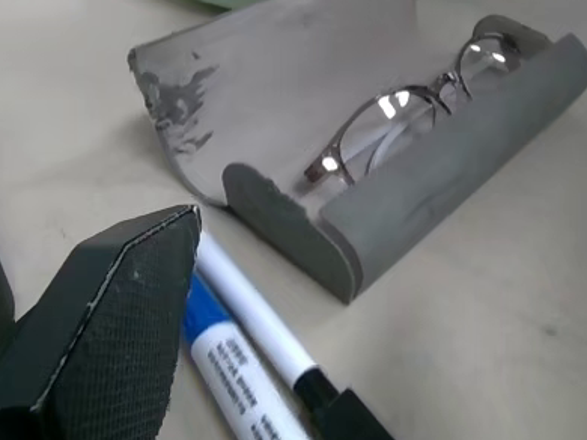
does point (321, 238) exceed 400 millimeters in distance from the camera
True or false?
False.
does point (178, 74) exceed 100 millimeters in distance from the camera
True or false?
True.
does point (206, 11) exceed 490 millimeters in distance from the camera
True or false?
False.
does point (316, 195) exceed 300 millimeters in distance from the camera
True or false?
False.
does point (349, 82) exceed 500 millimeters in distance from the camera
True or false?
False.
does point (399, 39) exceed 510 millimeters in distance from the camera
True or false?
False.
